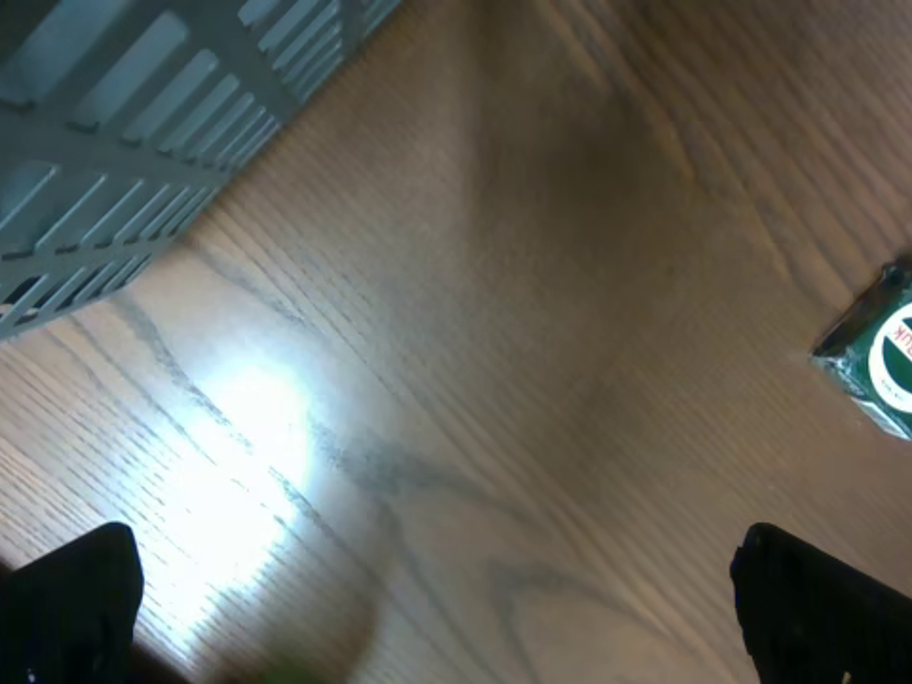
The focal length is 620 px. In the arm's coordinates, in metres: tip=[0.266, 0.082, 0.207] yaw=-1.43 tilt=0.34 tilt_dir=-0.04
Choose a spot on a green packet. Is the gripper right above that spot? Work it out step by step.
Green packet: at (907, 352)
Spot straight below the gripper: (401, 359)
Offset right in the image ≈ 0.249 m
Offset up in the image ≈ 0.008 m
Image right, in the arm's axes = (cos(yaw), sin(yaw)) = (cos(-1.43), sin(-1.43)) = (0.140, -0.990)
Image up, in the arm's axes = (-sin(yaw), cos(yaw)) = (0.990, 0.140)
Move = offset right × image right + offset up × image up = 0.249 × (0.140, -0.990) + 0.008 × (0.990, 0.140) = (0.043, -0.245) m
Target = tip + move = (0.266, 0.082) + (0.043, -0.245) = (0.309, -0.163) m
Distance to move = √(0.043² + (-0.245)²) = 0.249 m
Lined up (within 0.02 m)? 0.249 ≥ 0.02, so no
